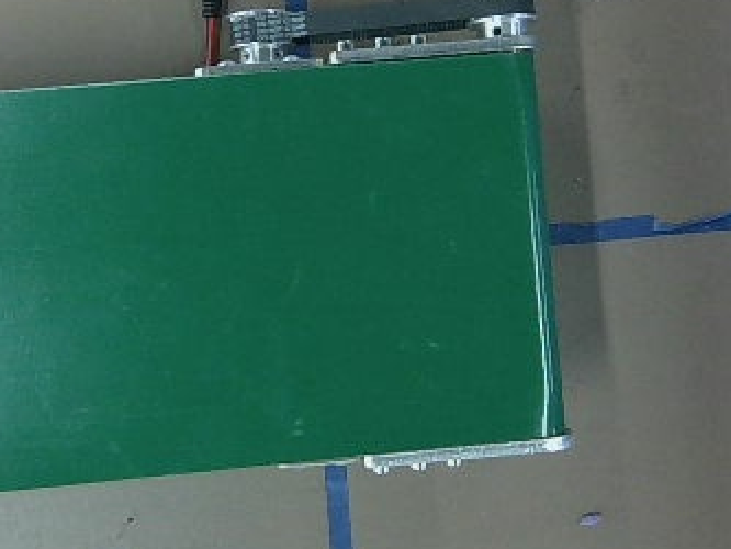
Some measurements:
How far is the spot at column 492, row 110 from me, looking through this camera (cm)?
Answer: 39.1
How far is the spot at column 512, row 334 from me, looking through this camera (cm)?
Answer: 40.0
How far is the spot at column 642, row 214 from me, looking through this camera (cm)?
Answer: 46.8
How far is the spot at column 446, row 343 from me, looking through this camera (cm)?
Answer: 39.8
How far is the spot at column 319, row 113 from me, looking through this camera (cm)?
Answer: 38.7
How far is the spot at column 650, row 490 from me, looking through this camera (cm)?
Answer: 48.0
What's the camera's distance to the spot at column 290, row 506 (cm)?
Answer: 46.9
